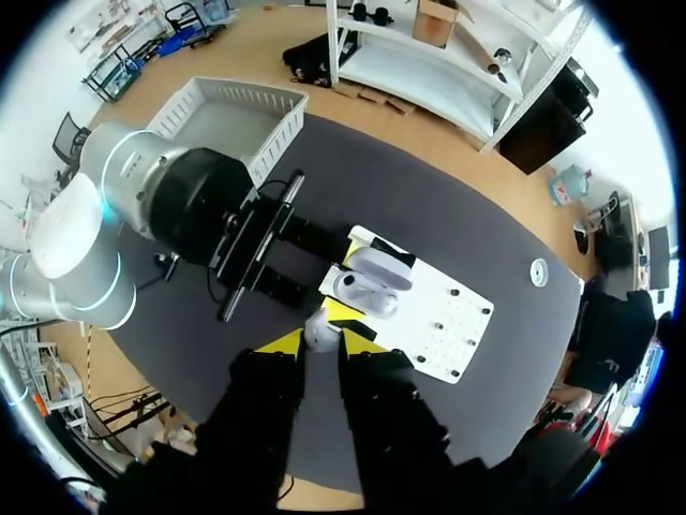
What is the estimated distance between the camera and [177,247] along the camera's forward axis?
0.341 feet

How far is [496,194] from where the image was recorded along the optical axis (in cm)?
114.9

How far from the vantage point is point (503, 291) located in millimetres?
334

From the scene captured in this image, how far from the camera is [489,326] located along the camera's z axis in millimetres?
323

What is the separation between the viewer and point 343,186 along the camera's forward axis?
37.2 cm

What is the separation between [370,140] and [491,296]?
371mm

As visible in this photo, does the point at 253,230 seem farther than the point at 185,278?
No

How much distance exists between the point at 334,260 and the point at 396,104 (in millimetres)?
1504

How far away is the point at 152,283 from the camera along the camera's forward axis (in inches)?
13.54

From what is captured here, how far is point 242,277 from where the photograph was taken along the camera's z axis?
0.154 metres

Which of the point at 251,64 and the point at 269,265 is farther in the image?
the point at 251,64

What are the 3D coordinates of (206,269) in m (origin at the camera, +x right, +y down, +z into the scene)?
(-0.212, 0.033, 0.348)

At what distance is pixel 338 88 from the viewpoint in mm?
1272

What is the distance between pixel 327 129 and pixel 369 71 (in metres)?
1.255

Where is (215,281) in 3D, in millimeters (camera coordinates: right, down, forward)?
(-191, 52, 345)

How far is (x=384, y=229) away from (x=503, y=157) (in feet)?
5.237

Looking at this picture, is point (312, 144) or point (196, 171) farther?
point (312, 144)

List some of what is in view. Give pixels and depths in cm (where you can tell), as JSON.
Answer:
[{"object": "open case", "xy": [361, 289], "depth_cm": 15.5}, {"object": "white basket", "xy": [232, 117], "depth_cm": 41.1}, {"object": "small white earbud", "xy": [317, 327]}]
